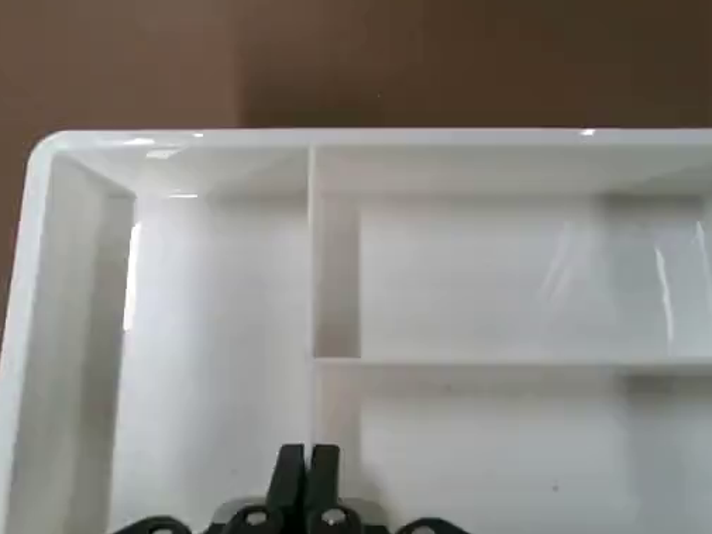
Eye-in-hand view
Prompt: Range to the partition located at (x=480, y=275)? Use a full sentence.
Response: The range from the camera to the partition located at (x=480, y=275) is 19.5 centimeters.

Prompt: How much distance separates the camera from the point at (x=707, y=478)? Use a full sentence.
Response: The range from the camera to the point at (x=707, y=478) is 18.2 centimeters.

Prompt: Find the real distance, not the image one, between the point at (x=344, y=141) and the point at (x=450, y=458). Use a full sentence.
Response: Between the point at (x=344, y=141) and the point at (x=450, y=458), the distance is 11.1 centimeters.

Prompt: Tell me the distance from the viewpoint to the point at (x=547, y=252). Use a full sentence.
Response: From the viewpoint of this photo, the point at (x=547, y=252) is 19.6 centimeters away.

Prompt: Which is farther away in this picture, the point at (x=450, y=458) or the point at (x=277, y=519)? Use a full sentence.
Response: Given the point at (x=450, y=458) and the point at (x=277, y=519), the farther one from the lens is the point at (x=450, y=458).

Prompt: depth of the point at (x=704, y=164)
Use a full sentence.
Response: The camera is separated from the point at (x=704, y=164) by 17.9 centimeters.

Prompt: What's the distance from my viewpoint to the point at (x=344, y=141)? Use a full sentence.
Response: Measured from the camera, the point at (x=344, y=141) is 17.2 centimeters away.

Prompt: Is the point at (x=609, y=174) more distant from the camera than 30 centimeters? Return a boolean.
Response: false

